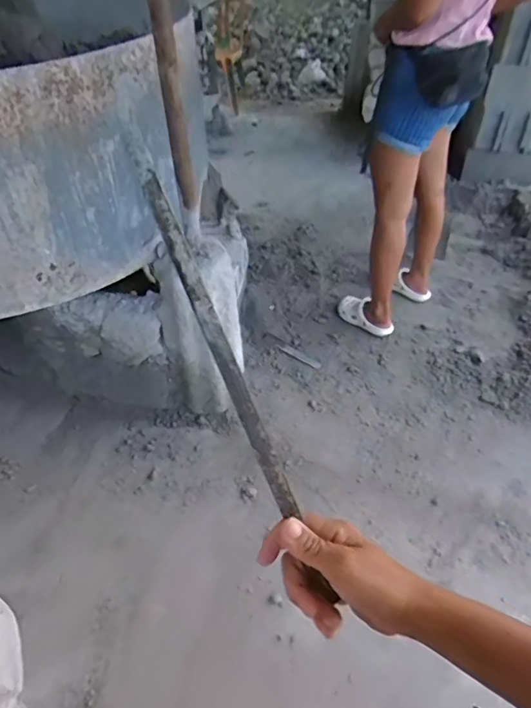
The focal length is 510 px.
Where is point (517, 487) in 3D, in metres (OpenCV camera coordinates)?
(0.734, 0.390, 1.494)

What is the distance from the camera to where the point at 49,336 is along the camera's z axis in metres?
1.597

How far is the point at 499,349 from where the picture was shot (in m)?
1.972

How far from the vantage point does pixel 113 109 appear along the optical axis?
3.772 ft

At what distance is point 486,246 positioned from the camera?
250.1 centimetres

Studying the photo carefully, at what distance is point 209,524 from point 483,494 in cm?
78.8

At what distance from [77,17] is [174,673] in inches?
83.80

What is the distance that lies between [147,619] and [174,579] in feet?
0.370

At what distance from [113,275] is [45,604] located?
0.833m

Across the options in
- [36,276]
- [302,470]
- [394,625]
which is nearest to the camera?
[394,625]

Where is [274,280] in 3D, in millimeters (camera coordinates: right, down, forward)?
(40, -336, 2330)

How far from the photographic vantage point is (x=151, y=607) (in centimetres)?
127.4

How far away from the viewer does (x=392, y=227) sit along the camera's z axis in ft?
6.097

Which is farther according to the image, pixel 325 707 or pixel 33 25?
pixel 33 25

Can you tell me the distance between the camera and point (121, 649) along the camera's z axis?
3.929 feet

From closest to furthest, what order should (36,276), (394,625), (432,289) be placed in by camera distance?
(394,625) < (36,276) < (432,289)

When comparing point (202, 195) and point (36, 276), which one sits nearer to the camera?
point (36, 276)

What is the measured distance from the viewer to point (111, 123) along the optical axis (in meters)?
1.161

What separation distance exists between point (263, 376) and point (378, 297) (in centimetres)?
62.7

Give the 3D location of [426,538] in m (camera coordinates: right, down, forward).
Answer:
(0.431, 0.493, 1.369)

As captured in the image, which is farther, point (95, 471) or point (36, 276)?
point (95, 471)

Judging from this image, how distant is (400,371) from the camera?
1850 millimetres

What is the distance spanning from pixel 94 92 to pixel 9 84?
0.172m
